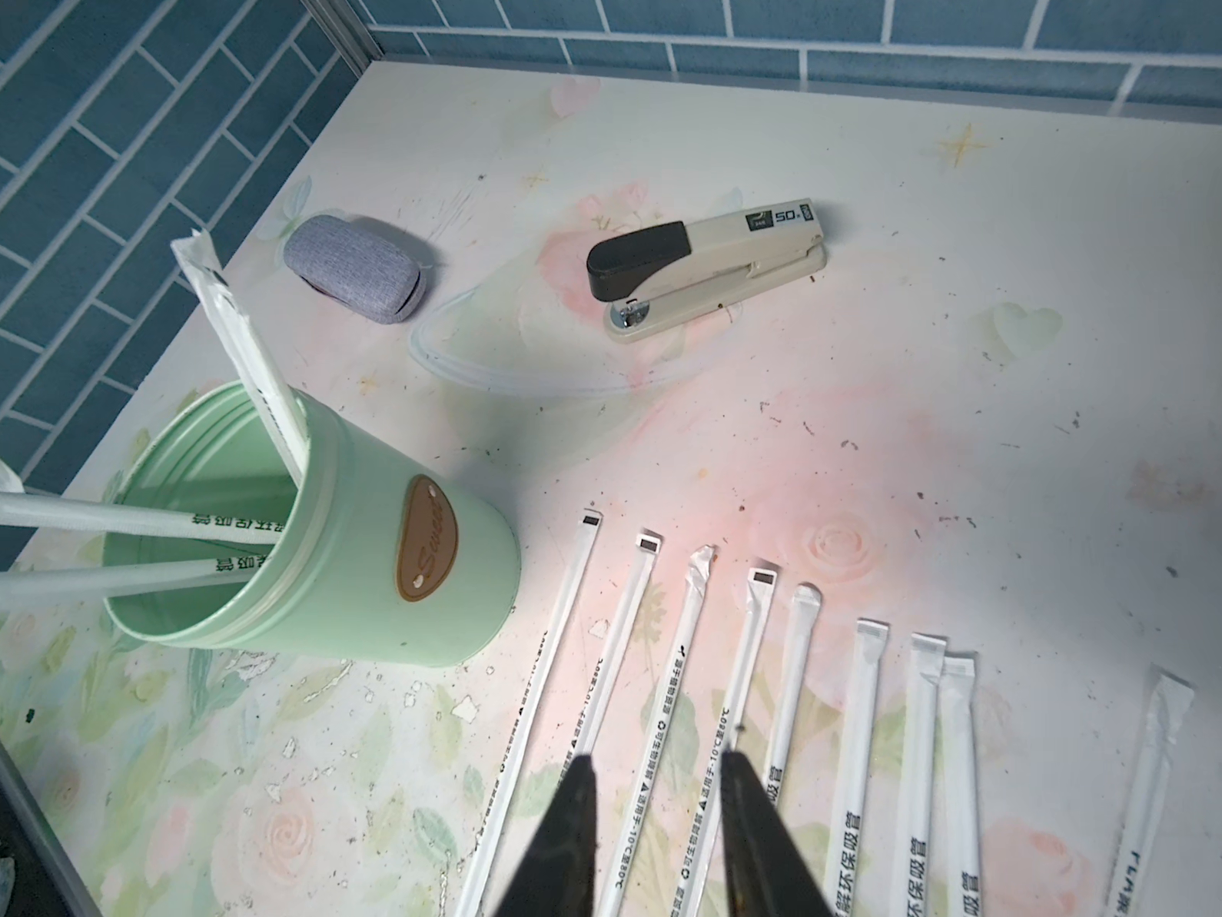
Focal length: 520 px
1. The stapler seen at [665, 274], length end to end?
145 millimeters
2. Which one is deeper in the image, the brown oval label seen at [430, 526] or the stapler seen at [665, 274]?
The stapler
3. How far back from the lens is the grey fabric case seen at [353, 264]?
436 millimeters
